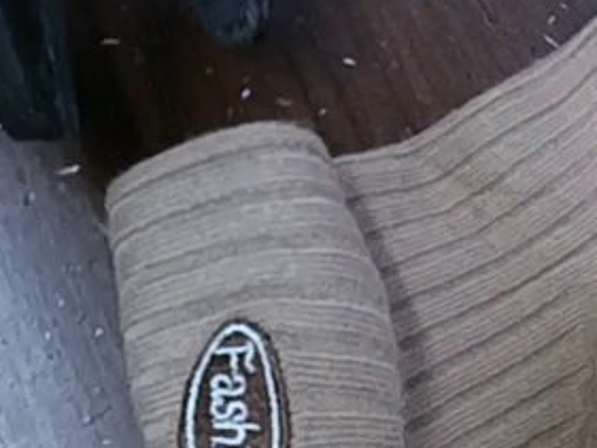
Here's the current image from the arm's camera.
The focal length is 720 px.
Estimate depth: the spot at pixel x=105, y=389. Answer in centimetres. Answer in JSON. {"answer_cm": 12}
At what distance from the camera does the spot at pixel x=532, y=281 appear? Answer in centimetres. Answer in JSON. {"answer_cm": 13}
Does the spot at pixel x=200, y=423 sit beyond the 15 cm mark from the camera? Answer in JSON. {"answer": false}
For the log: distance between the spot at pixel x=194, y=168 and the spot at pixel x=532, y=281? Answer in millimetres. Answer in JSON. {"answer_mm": 67}
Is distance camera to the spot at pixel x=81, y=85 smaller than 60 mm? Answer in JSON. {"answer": false}
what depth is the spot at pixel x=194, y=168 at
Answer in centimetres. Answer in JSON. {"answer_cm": 10}
